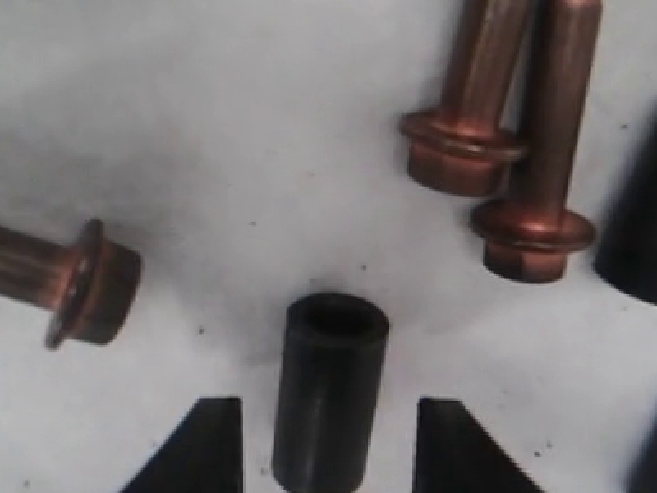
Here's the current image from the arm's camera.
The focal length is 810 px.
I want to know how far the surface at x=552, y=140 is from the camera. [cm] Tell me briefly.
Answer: About 12.8 centimeters from the camera.
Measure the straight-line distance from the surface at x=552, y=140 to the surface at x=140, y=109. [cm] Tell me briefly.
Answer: roughly 6.4 centimeters
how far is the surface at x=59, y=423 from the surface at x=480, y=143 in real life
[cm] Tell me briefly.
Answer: Around 8.7 centimeters.
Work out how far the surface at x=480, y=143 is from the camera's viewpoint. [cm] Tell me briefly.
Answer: Its depth is about 12.1 centimeters.
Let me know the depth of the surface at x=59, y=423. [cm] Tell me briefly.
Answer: Depth: 14.3 centimeters.
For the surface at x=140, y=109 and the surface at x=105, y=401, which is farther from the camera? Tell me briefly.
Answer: The surface at x=105, y=401 is deeper.
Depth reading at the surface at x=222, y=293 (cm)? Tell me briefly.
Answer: 13.9 centimeters, roughly.
